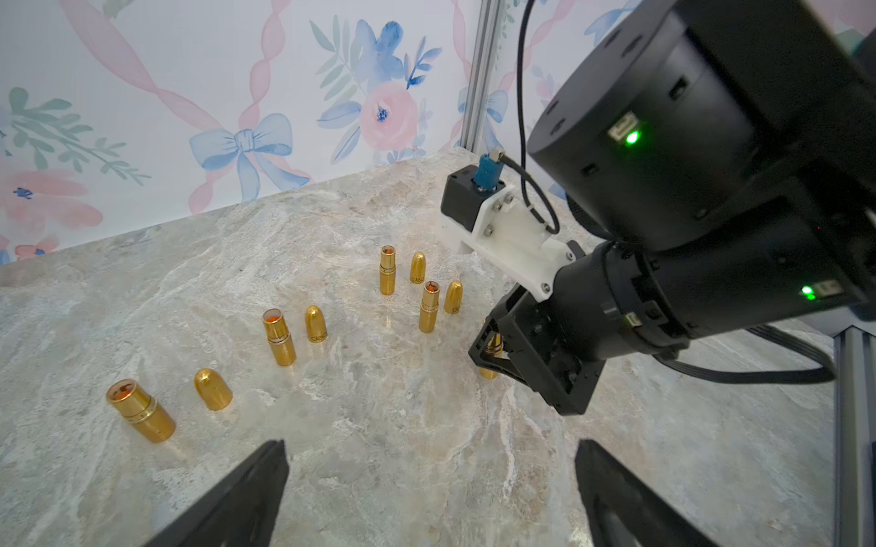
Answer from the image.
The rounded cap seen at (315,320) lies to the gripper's left.
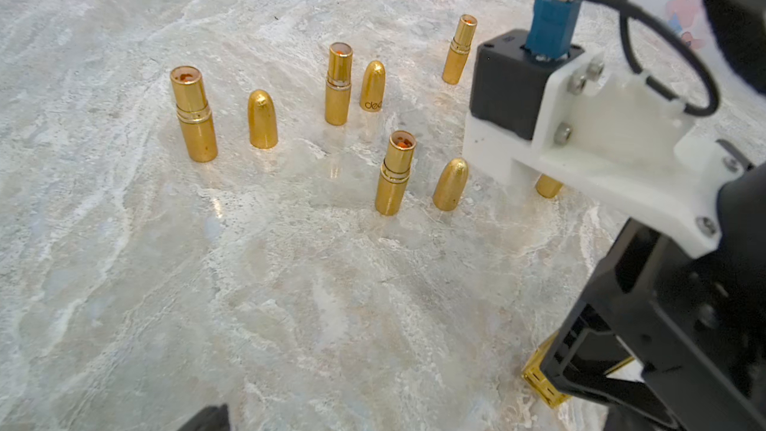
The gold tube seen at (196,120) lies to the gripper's left.
